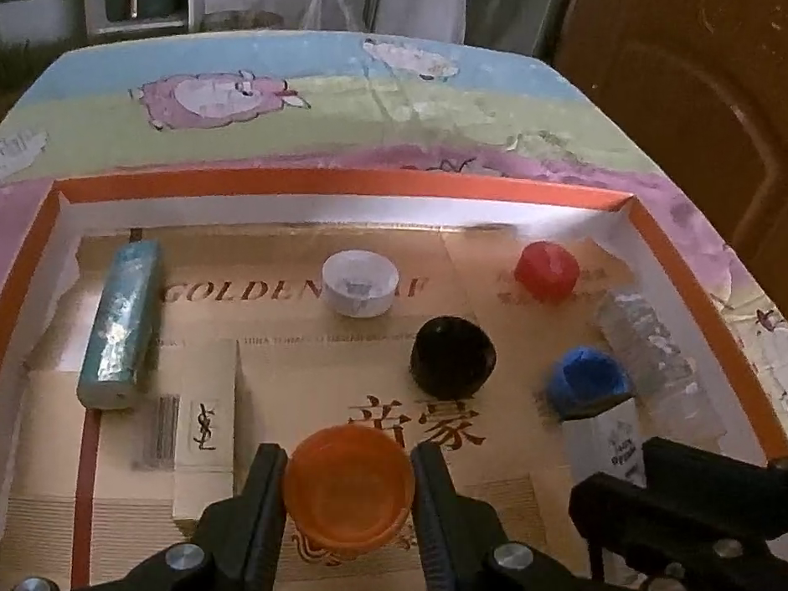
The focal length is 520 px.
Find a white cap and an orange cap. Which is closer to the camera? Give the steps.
White cap: at (358, 279), depth ≈ 20.5 cm
Orange cap: at (349, 479), depth ≈ 11.4 cm
Compare the depths: 11.4 < 20.5
Closer to the camera: orange cap
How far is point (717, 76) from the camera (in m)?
0.528
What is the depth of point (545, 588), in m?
0.069
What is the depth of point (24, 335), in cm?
16.9
